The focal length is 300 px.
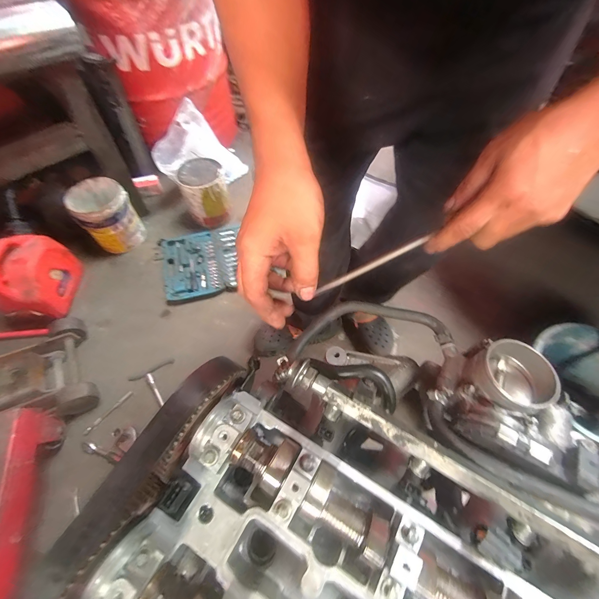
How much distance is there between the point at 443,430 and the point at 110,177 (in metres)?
1.204

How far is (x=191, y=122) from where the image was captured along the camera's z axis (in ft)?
3.713

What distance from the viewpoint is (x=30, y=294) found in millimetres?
856

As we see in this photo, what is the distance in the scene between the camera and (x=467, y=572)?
10.18 inches

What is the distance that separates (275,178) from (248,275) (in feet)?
0.267

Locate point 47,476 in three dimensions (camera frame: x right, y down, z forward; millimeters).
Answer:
(-630, 443, 743)

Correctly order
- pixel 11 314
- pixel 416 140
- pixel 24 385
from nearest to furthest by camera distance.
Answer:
1. pixel 416 140
2. pixel 24 385
3. pixel 11 314

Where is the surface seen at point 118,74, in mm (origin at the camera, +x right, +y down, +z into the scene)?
(-647, -804, 1063)

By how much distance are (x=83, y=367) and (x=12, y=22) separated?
83.4 centimetres

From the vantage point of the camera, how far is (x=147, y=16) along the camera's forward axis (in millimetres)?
956

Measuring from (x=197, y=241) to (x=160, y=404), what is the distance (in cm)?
59.0

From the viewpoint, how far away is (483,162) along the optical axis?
266 mm

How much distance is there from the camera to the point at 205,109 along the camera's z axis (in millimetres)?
1266

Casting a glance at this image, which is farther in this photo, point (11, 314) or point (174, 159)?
point (174, 159)

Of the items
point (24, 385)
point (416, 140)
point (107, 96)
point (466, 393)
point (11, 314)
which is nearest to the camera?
point (466, 393)

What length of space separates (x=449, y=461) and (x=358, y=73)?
0.463 metres

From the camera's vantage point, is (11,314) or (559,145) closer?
(559,145)

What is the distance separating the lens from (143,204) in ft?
3.998

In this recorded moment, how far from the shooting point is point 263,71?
0.251m

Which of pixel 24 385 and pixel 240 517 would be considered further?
pixel 24 385

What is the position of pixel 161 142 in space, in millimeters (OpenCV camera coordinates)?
(-514, -583, 1105)

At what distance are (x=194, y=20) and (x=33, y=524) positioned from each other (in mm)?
1577

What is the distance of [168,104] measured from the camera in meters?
1.138
